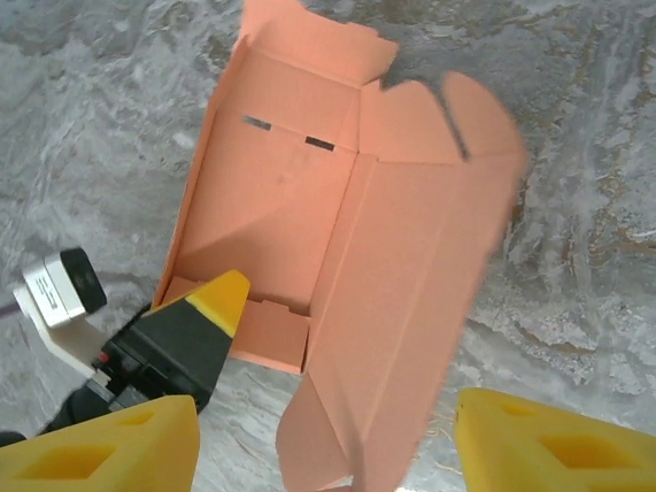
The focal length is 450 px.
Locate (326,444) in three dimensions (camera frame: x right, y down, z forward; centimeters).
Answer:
(-0.1, 9.7, 22.0)

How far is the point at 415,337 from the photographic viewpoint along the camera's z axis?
0.174 m

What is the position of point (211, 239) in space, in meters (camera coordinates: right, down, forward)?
(-0.077, -0.004, 0.295)

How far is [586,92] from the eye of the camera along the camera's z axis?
23.7 cm

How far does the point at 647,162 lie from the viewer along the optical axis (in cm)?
22.2

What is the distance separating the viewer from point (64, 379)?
0.513 meters

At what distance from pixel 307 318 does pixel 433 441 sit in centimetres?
11.1

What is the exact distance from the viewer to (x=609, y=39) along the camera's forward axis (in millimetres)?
232

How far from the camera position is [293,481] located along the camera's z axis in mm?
229

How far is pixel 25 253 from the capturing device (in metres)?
0.578

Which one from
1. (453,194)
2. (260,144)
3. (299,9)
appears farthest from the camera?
(260,144)

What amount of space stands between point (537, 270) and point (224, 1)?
1.118ft

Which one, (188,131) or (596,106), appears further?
(188,131)

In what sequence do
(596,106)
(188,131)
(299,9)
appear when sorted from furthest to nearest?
(188,131), (299,9), (596,106)

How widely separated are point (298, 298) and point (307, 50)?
0.164m

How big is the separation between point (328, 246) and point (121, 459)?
0.252 m

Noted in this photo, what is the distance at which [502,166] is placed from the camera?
0.499 ft

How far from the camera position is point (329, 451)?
8.43 inches

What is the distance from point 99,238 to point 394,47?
1.239 ft

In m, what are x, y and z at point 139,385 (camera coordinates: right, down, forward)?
(-0.105, 0.078, 0.249)

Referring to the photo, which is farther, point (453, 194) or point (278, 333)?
point (278, 333)

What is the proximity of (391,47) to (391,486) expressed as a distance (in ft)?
0.771

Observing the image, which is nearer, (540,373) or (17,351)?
(540,373)
